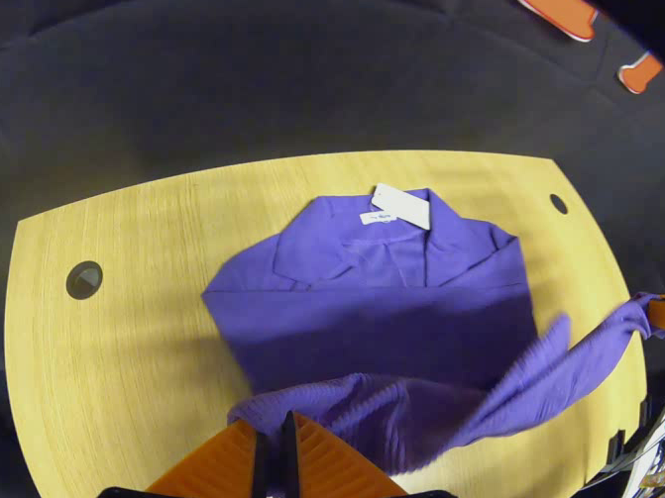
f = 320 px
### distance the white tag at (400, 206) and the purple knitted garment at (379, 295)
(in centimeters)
15.8 cm

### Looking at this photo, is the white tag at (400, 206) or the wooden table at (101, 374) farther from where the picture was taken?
The white tag

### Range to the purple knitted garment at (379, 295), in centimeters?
37.9 cm

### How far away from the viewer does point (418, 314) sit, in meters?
0.379 m

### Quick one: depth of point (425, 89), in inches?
14.9 in

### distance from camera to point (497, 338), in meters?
0.381 m

